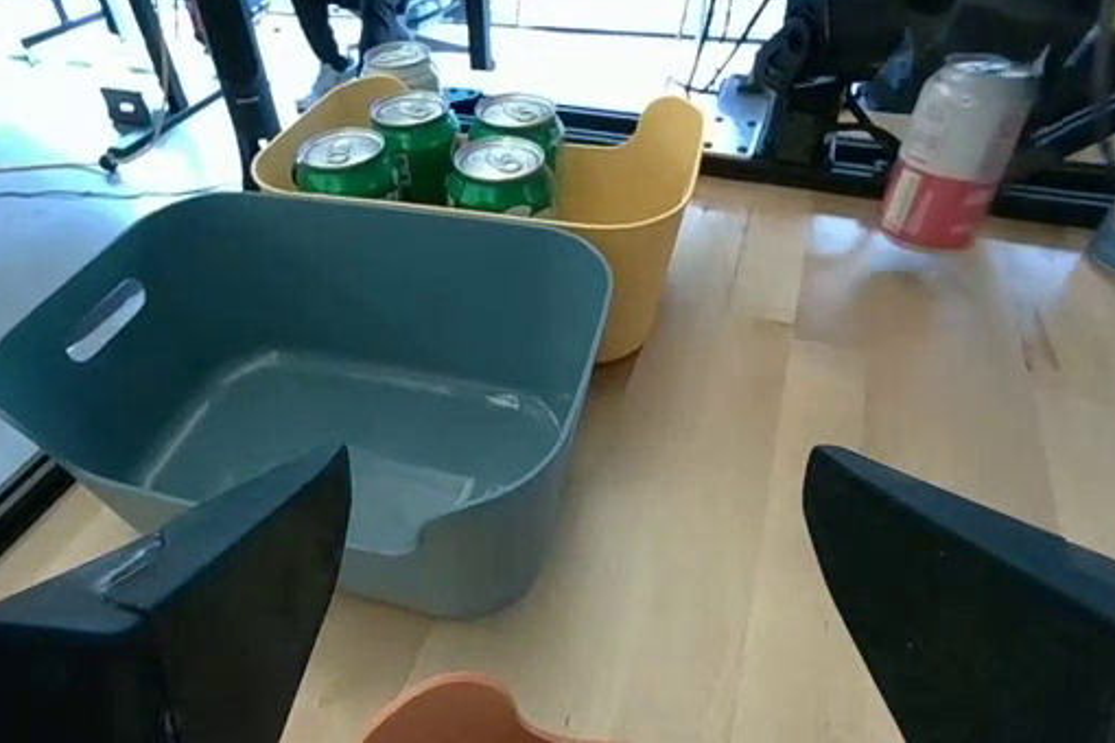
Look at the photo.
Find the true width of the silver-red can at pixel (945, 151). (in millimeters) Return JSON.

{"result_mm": 63}

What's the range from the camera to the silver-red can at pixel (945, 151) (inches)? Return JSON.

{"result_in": 18.3}

